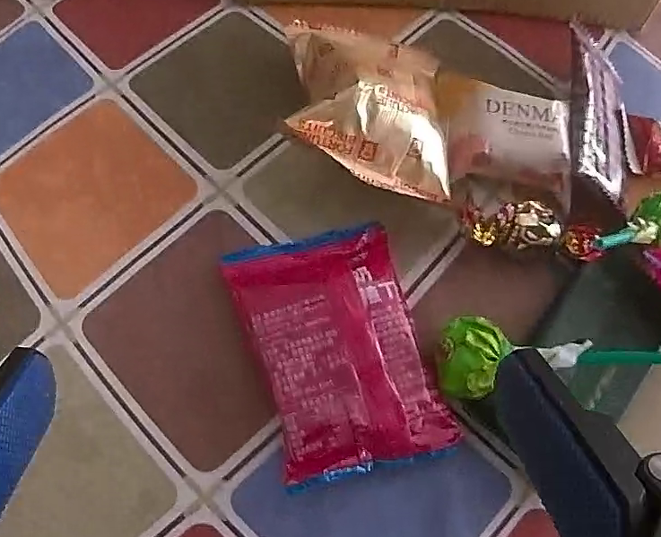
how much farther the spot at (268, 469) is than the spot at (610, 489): 9.0 centimetres
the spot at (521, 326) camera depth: 18.6 centimetres
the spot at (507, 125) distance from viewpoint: 18.8 centimetres
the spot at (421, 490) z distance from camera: 16.2 centimetres
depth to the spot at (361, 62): 18.2 centimetres
